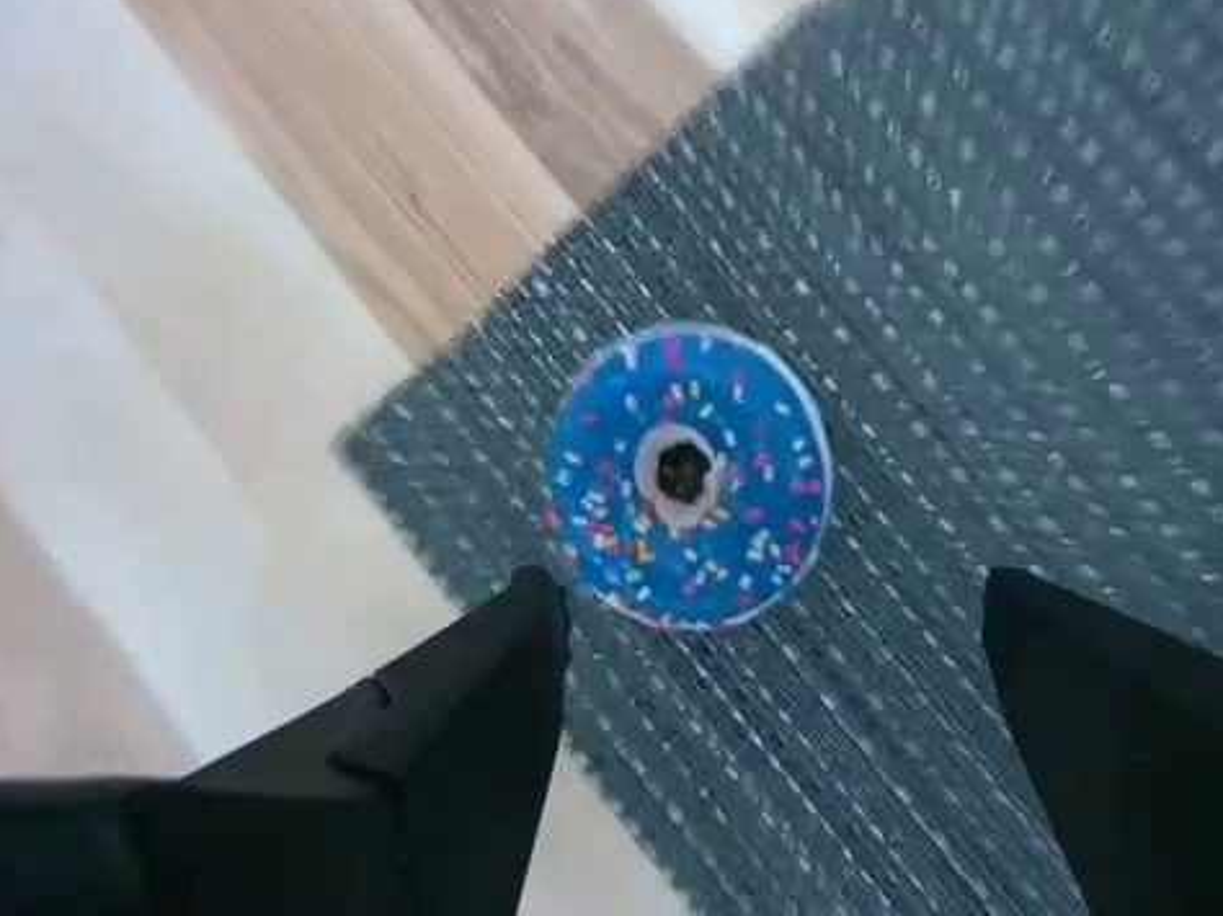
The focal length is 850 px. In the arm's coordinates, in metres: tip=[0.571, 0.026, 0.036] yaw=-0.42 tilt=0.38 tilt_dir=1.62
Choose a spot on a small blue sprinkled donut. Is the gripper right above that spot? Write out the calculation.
Small blue sprinkled donut: at (690, 504)
Going straight down, the gripper lands at: (795, 572)
Offset right in the image: about -0.017 m
Offset up in the image: about 0.011 m
Image right, in the arm's axes = (cos(yaw), sin(yaw)) = (cos(-0.42), sin(-0.42)) = (0.913, -0.408)
Image up, in the arm's axes = (-sin(yaw), cos(yaw)) = (0.408, 0.913)
Move = offset right * image right + offset up * image up = -0.017 * (0.913, -0.408) + 0.011 * (0.408, 0.913) = (-0.011, 0.017) m
Goal = tip + move = (0.571, 0.026) + (-0.011, 0.017) = (0.560, 0.043) m
Distance to move = sqrt((-0.011)^2 + 0.017^2) = 0.02025 m
Lined up (within 0.02 m)? 0.02025 >= 0.02, so no
